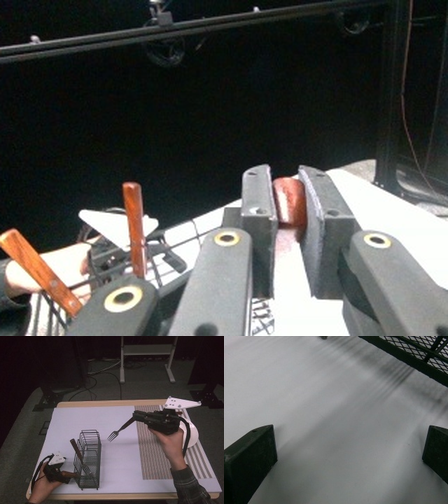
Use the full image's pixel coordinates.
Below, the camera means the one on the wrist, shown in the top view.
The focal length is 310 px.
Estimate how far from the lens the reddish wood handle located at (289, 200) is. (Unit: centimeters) From where the picture was taken, the reddish wood handle located at (289, 200) is about 9.4 centimeters away.
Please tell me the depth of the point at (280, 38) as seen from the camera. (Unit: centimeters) In camera coordinates, the point at (280, 38) has a depth of 113.0 centimeters.
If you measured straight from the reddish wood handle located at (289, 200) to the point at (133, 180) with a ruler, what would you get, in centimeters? The vector from the reddish wood handle located at (289, 200) to the point at (133, 180) has a length of 105.7 centimeters.
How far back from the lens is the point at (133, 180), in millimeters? Seen from the camera, the point at (133, 180) lies at a depth of 1097 millimeters.
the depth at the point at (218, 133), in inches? The distance between the lens and the point at (218, 133) is 45.9 inches.
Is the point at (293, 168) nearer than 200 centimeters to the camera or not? Yep.
